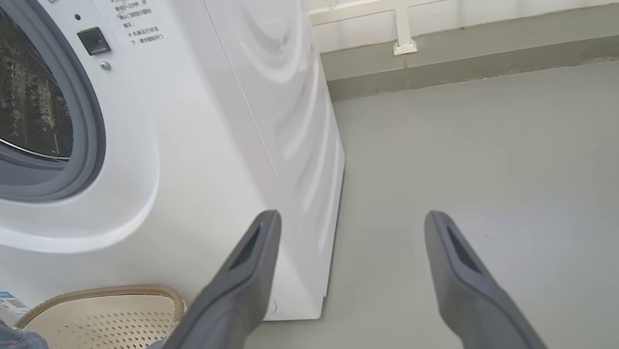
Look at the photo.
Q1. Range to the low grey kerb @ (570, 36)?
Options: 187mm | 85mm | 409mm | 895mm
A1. 895mm

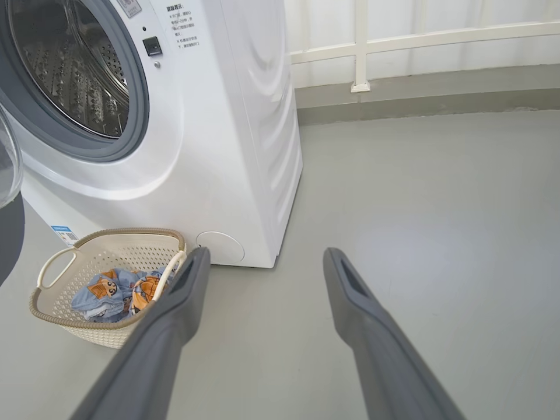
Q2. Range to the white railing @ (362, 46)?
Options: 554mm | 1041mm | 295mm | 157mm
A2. 1041mm

